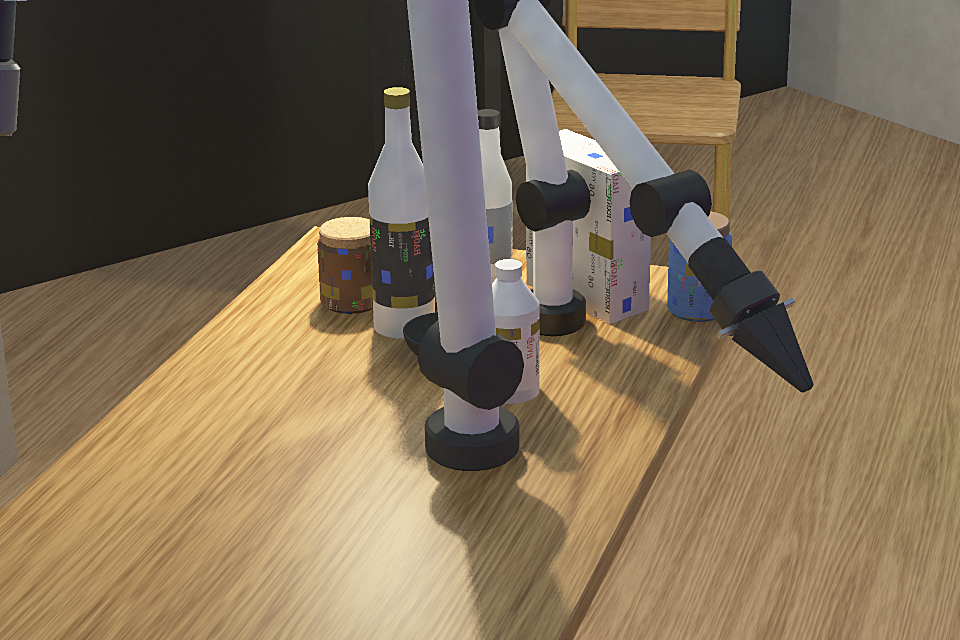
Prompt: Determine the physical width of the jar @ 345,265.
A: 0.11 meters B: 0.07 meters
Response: B

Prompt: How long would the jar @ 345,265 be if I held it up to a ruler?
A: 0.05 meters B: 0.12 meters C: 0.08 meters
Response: B

